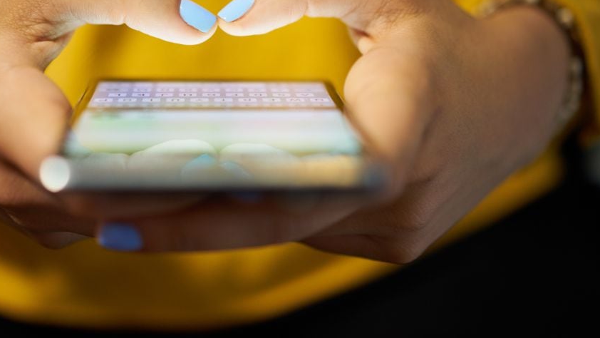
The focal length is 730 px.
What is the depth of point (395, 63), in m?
0.185
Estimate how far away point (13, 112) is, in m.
0.172
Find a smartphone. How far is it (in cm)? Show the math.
Position in the image: (207, 137)
Endpoints: (63, 141), (359, 137)
Size in pixels = √((359 − 63)² + (141 − 137)²) = 296 px
Physical size ≈ 6.8 cm
Distance = focal length × physical size / size in pixels = 730 × 6.8 / 296 = 16.8 cm
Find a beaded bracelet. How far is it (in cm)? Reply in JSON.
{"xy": [562, 23], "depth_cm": 23.9}
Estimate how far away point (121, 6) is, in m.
0.179
